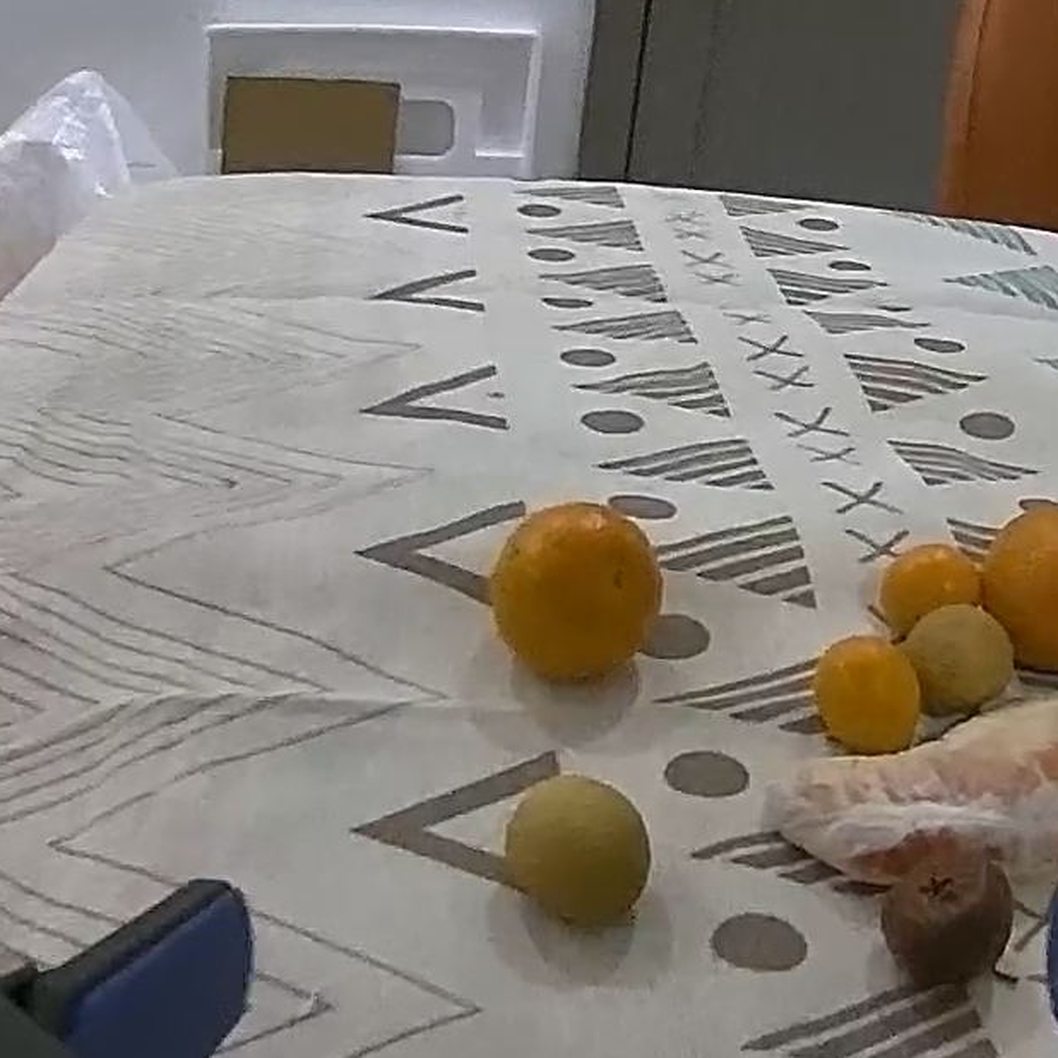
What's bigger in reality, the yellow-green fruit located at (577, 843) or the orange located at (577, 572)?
the orange
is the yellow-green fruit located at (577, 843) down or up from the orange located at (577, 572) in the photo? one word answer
down
